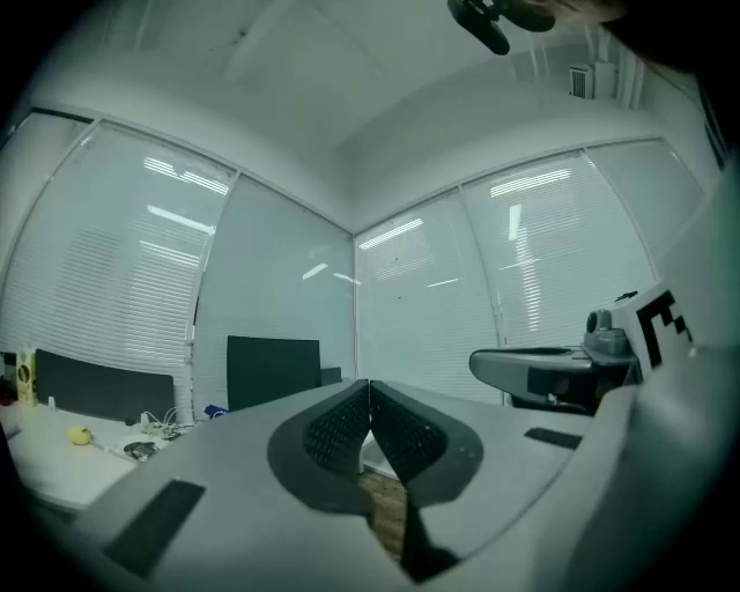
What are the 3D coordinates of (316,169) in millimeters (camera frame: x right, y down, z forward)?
(-589, -1387, 1618)

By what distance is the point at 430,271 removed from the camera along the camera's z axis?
4.317 feet

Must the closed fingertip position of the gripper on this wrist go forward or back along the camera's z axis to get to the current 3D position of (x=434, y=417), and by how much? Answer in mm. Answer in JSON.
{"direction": "back", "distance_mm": 49}

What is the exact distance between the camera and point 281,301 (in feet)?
3.71

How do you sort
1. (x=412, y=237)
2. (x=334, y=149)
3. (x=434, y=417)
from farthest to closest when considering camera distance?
1. (x=334, y=149)
2. (x=412, y=237)
3. (x=434, y=417)

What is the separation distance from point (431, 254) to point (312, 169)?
60.08 inches

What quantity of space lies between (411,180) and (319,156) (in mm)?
1119

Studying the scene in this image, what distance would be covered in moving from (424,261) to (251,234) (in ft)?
4.27

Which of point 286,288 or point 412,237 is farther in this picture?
point 412,237

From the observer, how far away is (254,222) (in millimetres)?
1048

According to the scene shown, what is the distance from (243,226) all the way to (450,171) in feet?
5.84

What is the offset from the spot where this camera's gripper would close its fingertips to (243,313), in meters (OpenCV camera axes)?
(-0.769, 0.054, 0.803)

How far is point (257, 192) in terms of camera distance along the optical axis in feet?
3.54

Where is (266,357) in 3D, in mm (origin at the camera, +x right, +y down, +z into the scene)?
(-540, 322, 805)

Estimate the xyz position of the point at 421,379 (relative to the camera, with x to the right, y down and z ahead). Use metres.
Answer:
(0.378, 0.620, 1.192)

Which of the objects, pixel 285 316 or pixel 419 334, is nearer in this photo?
pixel 285 316

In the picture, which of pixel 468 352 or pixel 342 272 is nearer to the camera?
pixel 468 352

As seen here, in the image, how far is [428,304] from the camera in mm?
1281

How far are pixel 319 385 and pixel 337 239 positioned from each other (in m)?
1.33

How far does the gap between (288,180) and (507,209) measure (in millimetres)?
1811

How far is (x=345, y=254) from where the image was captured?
1763 millimetres

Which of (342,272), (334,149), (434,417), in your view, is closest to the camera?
(434,417)

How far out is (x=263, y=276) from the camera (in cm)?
105.2

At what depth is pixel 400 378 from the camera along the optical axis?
1290 mm

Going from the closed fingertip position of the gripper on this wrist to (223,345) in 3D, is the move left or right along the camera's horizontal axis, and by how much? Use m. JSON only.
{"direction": "left", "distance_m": 0.821}

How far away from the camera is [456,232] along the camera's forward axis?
48.92 inches

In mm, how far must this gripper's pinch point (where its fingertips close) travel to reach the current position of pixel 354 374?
1577
